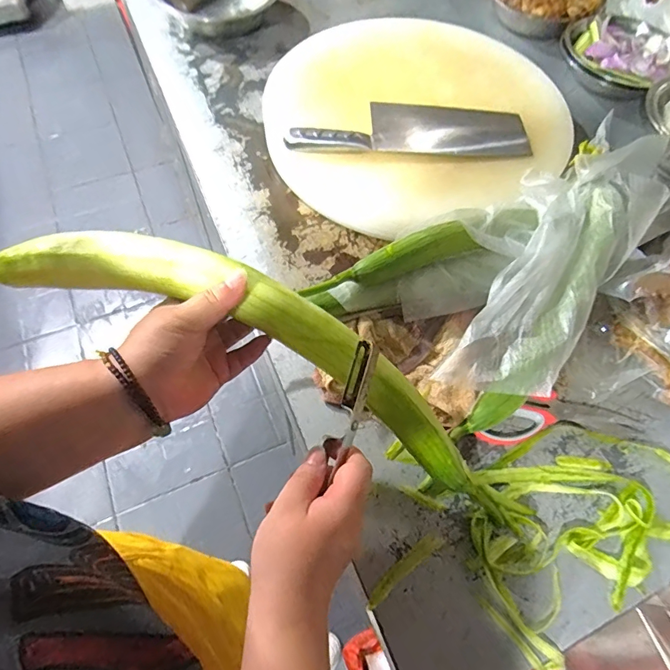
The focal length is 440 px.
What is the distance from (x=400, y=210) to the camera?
21.79 inches

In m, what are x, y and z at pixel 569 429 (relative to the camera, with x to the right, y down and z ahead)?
(0.241, 0.097, 0.455)

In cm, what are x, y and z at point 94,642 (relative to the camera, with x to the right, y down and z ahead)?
(-10.9, 14.0, 20.2)

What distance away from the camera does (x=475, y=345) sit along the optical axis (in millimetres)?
419

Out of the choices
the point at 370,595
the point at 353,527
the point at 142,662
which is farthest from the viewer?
the point at 370,595

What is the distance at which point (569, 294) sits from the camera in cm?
44.8

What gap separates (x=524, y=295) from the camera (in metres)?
0.441

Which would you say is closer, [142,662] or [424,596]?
[142,662]

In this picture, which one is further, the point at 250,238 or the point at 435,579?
the point at 250,238

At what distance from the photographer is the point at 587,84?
72.0 centimetres

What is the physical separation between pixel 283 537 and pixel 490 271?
13.69 inches

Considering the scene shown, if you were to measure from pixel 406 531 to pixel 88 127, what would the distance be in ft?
6.631

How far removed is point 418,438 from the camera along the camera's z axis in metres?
0.356

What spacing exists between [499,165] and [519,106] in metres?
0.115

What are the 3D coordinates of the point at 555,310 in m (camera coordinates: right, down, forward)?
(0.220, -0.025, 0.443)

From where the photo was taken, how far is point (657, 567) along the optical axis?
397 mm

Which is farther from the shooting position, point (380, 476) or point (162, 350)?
point (380, 476)

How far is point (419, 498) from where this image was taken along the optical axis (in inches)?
16.55

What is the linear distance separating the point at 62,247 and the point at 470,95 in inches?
22.54

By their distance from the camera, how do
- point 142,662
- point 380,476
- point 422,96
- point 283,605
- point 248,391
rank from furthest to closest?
1. point 248,391
2. point 422,96
3. point 380,476
4. point 283,605
5. point 142,662

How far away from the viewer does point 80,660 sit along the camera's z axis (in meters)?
0.192

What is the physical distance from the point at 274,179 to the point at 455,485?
0.453 m

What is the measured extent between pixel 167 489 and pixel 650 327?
3.726 feet
